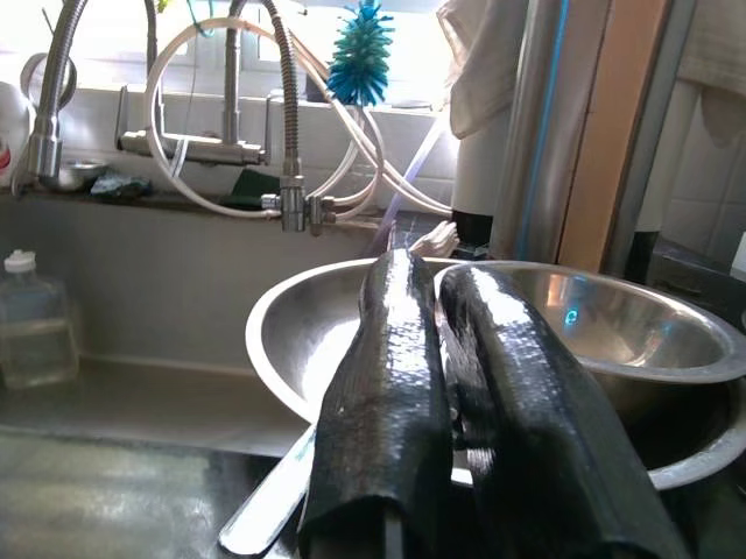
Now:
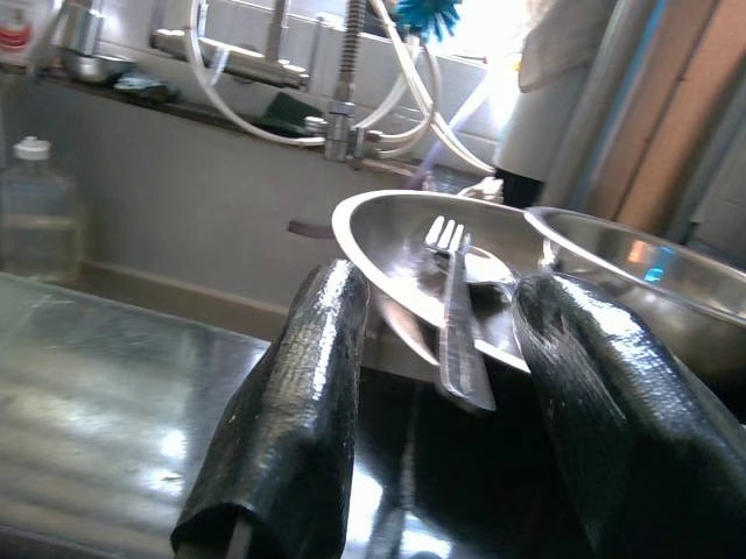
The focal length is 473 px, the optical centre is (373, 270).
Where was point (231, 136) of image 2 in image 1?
[202, 219]
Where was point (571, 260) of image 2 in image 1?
hidden
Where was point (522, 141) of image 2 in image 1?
[469, 182]
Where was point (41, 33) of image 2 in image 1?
[19, 155]
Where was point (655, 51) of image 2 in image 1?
[561, 91]
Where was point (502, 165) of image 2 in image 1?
[456, 206]
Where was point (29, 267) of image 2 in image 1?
[30, 371]
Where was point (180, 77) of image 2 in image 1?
[149, 171]
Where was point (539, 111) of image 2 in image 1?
[478, 152]
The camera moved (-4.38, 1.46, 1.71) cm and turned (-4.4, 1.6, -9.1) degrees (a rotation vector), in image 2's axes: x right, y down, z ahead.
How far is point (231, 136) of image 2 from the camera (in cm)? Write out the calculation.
Match in image 1: (202, 219)
Lens distortion: small
Without the rotation = (202, 219) rotated by (4.4, -1.6, 9.1) degrees = (198, 153)
Disparity in x = 198 - 231 = -33 px
Pixels from centre = 198 - 373 = -175 px
Depth = (focal length * move right - pixels from centre * move ahead) / disparity = (473 * (-4.38) - (-175) * 1.71) / (-33) = (-2071.74 - (-299.25)) / (-33) = -1772.49 / (-33) = 53.7 cm
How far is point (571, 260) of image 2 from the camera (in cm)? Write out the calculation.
Match in image 1: hidden, so can't triangulate
Estimated depth: about 18.0 cm
